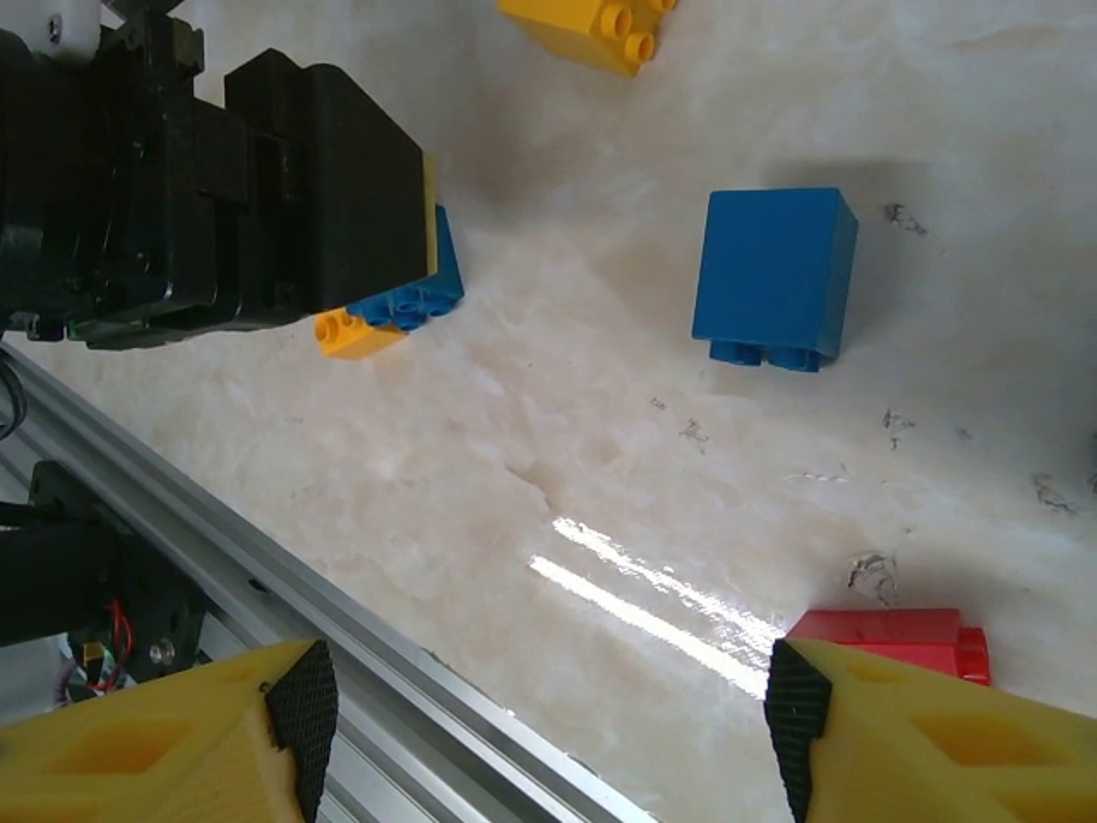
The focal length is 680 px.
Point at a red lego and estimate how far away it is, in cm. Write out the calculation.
Location: (900, 638)
Endpoints: (814, 609), (987, 651)
Apparent span = √((987 - 814)² + (651 - 609)²) = 178 px
True span ≈ 4.4 cm
Depth = focal length × true span / apparent span = 680 × 4.4 / 178 = 16.8 cm
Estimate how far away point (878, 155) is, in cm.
18.1
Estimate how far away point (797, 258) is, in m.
0.162
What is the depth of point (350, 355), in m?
0.281
